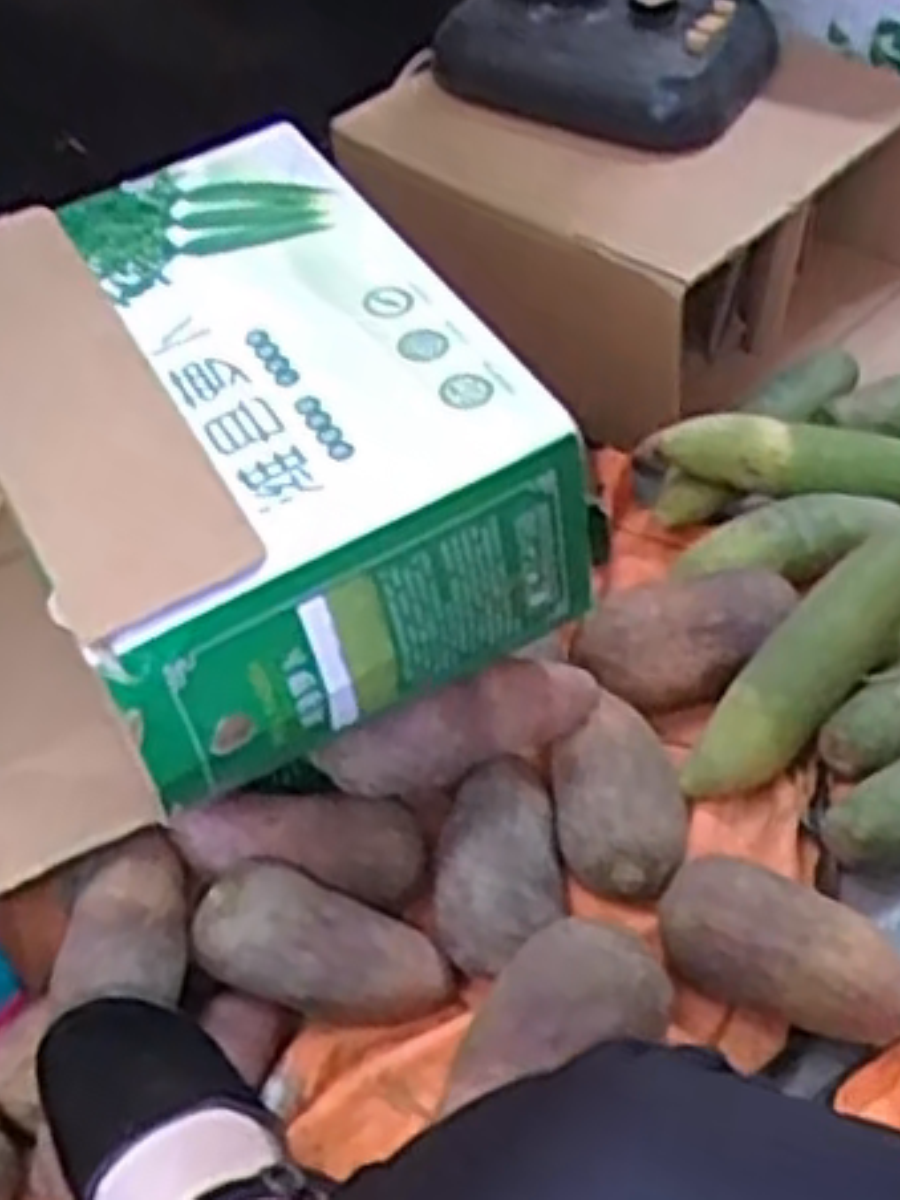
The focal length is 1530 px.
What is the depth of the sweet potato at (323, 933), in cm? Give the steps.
Endpoints: (207, 886), (447, 1001)
Actual span ~ 13.9 cm
Span in the image = sqrt((447 - 207)**2 + (1001 - 886)**2) = 266 px
Distance = focal length * actual span / span in the image = 1530 * 13.9 / 266 = 80.0 cm
